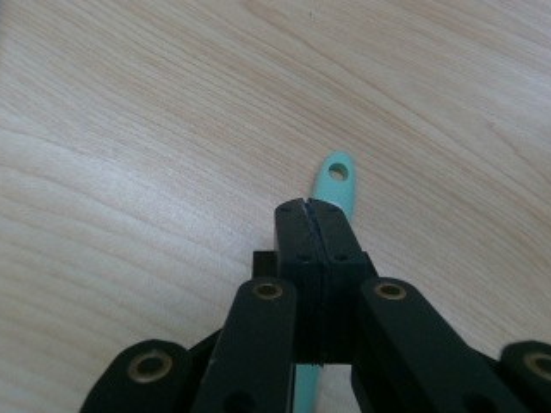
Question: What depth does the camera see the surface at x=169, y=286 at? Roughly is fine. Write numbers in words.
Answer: one hundred twenty-six millimetres

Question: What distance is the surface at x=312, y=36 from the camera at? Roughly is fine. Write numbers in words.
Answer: one hundred sixty-one millimetres

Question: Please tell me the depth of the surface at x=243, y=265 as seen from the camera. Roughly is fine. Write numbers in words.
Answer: one hundred thirty-one millimetres

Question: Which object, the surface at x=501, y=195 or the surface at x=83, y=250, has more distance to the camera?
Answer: the surface at x=501, y=195

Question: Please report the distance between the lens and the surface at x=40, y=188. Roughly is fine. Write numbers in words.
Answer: one hundred thirty-one millimetres

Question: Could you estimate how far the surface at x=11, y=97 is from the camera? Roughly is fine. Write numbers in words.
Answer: one hundred thirty-nine millimetres

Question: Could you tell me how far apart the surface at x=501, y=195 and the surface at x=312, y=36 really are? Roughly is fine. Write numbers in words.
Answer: one hundred two millimetres

